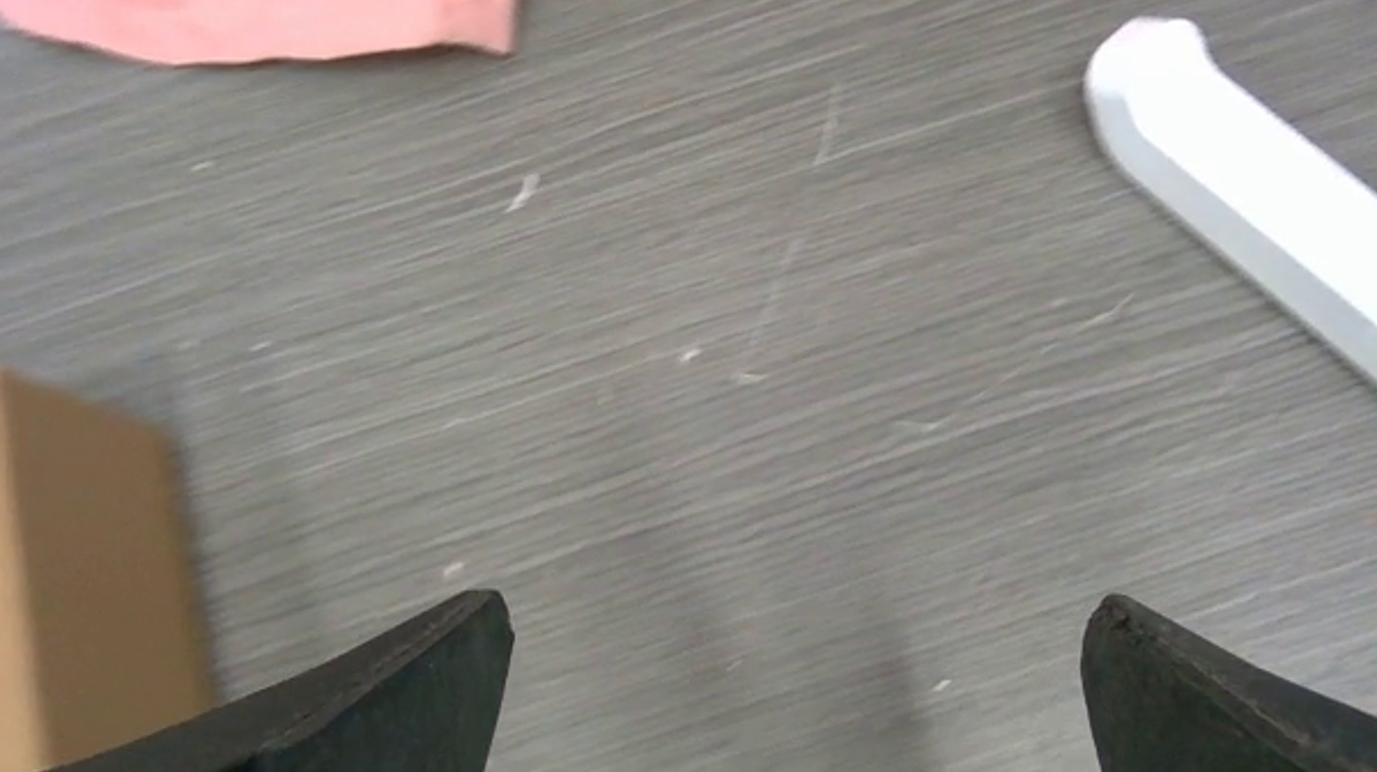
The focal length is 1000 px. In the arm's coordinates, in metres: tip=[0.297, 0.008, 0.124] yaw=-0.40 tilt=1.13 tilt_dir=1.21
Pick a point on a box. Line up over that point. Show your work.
Box: at (24, 616)
Where the gripper would land: (827, 677)
Gap right in the image ≈ -0.170 m
Gap up in the image ≈ 0.009 m
Image right, in the arm's axes = (cos(yaw), sin(yaw)) = (cos(-0.40), sin(-0.40)) = (0.921, -0.389)
Image up, in the arm's axes = (-sin(yaw), cos(yaw)) = (0.389, 0.921)
Move = gap right × image right + gap up × image up = -0.170 × (0.921, -0.389) + 0.009 × (0.389, 0.921) = (-0.153, 0.074) m
Goal = tip + move = (0.297, 0.008) + (-0.153, 0.074) = (0.144, 0.082) m
Distance to move = √((-0.153)² + 0.074²) = 0.170 m
Lined up to begin with (within 0.02 m)? 0.170 ≥ 0.02, so no
